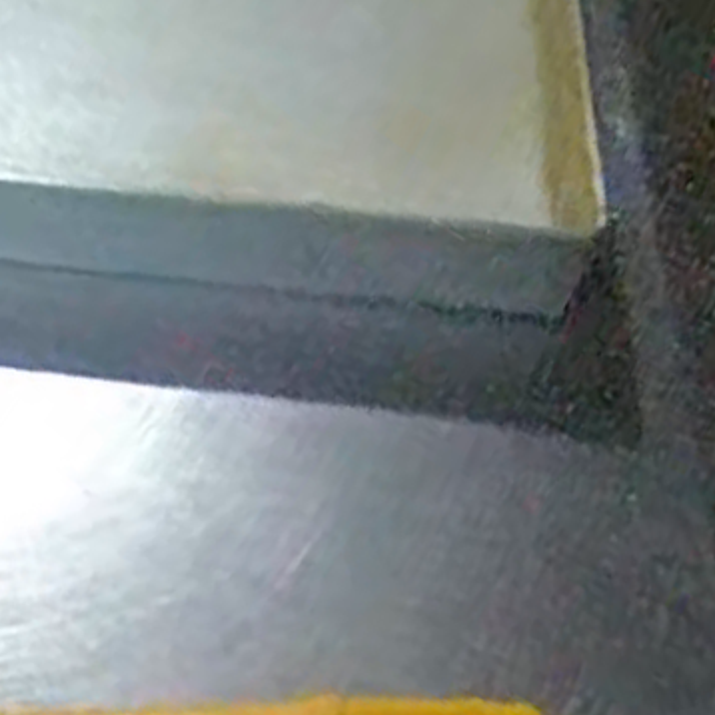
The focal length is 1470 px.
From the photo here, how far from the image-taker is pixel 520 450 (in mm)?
638

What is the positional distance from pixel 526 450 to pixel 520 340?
0.051m

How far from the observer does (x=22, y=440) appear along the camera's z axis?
0.607m

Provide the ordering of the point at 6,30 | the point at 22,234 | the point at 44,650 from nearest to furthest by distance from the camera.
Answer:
the point at 44,650 → the point at 22,234 → the point at 6,30

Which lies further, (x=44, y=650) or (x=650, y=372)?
(x=650, y=372)

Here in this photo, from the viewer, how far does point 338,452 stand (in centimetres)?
63.1

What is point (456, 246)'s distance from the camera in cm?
63.6

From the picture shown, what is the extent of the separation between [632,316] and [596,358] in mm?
26

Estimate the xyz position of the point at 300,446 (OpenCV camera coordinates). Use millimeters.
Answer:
(-24, 38, 630)

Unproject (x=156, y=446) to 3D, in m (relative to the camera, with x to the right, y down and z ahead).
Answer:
(-0.085, 0.037, 0.619)

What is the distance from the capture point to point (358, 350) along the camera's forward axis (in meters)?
0.672

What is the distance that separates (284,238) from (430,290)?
0.224 ft

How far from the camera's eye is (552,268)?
2.088 ft

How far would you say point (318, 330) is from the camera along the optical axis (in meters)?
0.665

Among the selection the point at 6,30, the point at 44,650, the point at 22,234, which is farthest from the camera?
the point at 6,30

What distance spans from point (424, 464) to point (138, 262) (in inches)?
6.03

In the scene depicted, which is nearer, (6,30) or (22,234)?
(22,234)

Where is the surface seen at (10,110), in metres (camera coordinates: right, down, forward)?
(-0.174, -0.124, 0.725)

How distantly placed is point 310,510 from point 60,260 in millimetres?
157

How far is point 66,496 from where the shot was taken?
606mm

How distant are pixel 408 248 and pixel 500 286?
0.142 ft

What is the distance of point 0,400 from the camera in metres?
0.612

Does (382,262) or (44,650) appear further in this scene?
(382,262)
